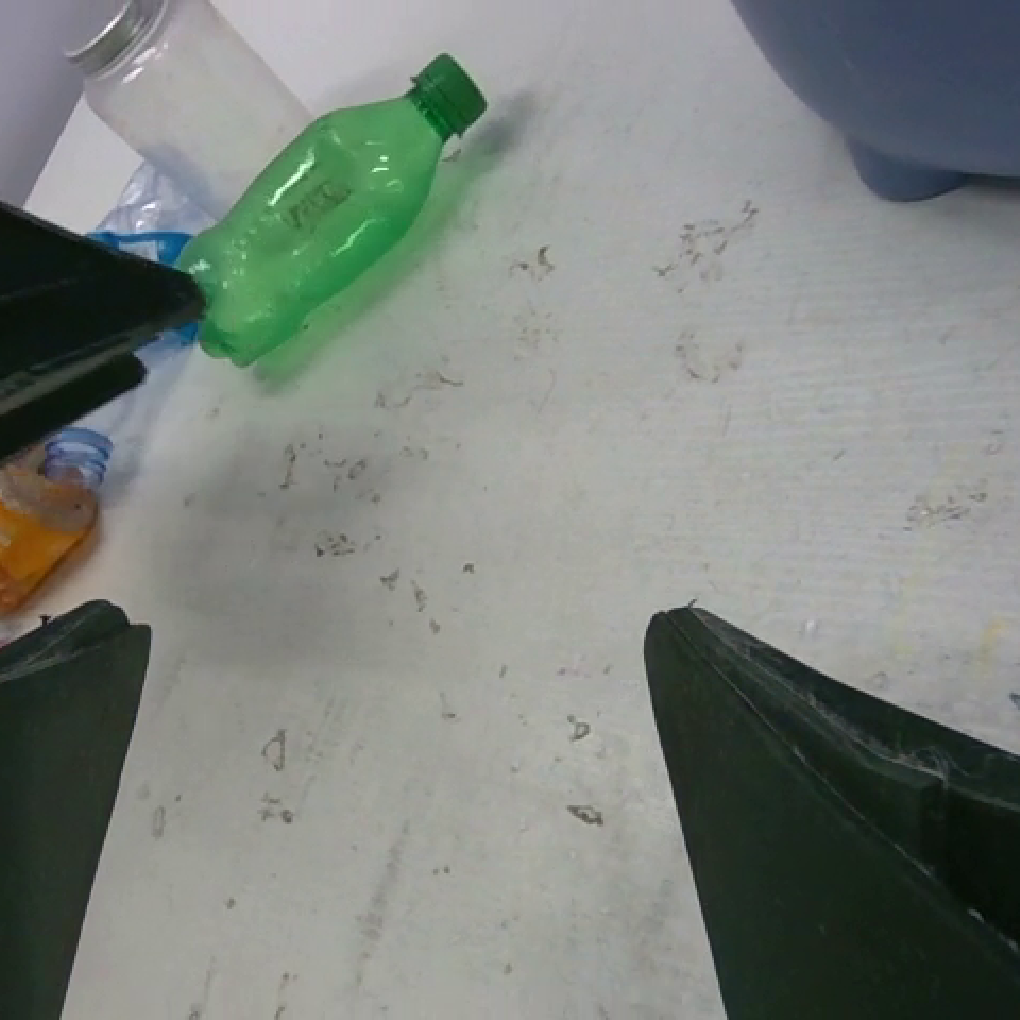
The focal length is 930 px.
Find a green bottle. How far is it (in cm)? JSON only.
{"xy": [321, 213], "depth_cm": 36.8}
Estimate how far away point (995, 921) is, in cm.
6.3
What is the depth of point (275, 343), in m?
0.41
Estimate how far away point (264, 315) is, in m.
0.39
